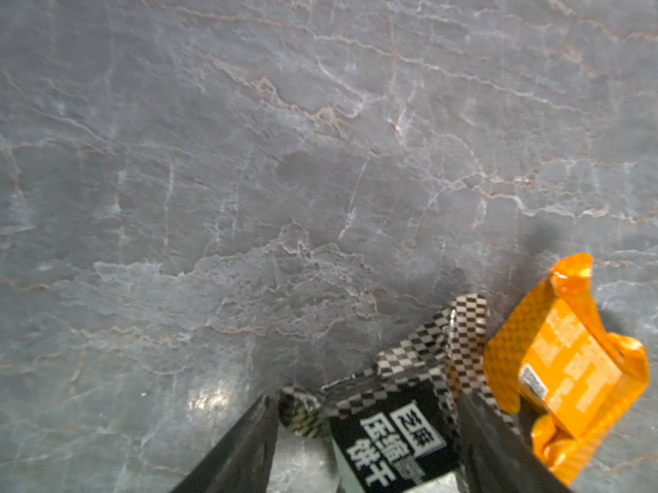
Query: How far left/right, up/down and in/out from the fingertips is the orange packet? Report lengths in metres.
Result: right by 0.08, up by 0.00 and forward by 0.01
